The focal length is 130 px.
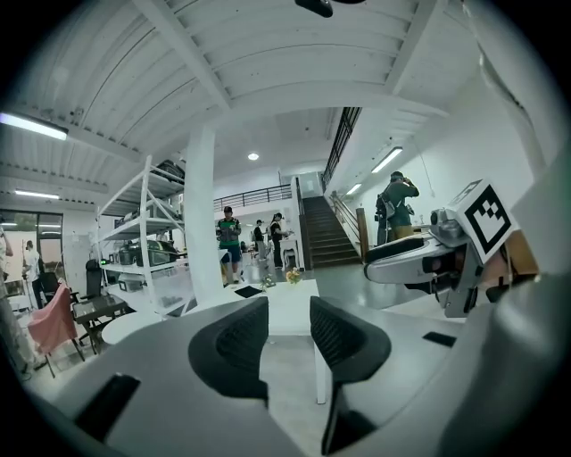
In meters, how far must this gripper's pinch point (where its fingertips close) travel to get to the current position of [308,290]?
0.87

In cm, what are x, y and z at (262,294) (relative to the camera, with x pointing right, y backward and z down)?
(-16.6, -88.1, 44.5)

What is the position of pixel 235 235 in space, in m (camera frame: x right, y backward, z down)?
(-1.053, -2.657, 0.086)

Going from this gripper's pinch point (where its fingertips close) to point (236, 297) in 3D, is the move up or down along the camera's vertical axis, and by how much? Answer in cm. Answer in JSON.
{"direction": "down", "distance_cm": 42.2}

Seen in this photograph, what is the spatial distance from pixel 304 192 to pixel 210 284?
19.672ft

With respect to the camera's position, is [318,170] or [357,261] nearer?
[357,261]

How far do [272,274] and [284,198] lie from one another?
4521 mm

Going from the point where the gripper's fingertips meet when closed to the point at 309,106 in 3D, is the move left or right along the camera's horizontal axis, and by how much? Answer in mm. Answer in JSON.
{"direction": "right", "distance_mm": 253}

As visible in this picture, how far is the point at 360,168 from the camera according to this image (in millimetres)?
3410

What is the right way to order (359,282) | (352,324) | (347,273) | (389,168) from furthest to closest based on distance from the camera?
(389,168), (347,273), (359,282), (352,324)

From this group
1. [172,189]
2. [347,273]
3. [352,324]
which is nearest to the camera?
[352,324]

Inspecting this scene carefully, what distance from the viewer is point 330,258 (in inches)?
127.97

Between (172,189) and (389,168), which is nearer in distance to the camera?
(172,189)

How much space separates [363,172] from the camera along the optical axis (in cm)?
367.9

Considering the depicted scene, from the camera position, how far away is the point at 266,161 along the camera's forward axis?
6.54 metres

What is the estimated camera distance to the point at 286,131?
493.4 centimetres

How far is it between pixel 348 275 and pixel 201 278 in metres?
2.36

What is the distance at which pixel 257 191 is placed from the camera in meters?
6.94

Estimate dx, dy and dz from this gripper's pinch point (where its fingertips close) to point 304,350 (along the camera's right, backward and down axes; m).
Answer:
(0.163, -0.929, 1.088)

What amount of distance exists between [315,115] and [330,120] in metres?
0.69

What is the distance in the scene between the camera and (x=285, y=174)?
268.63 inches

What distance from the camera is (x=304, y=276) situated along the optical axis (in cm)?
266.7

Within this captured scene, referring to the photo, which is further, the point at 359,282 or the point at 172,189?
the point at 359,282

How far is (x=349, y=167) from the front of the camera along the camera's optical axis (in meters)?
3.38

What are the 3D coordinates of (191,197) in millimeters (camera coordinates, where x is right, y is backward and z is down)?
(-987, -1212, -346)

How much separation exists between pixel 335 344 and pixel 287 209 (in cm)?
670.2

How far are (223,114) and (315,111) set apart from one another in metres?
4.28
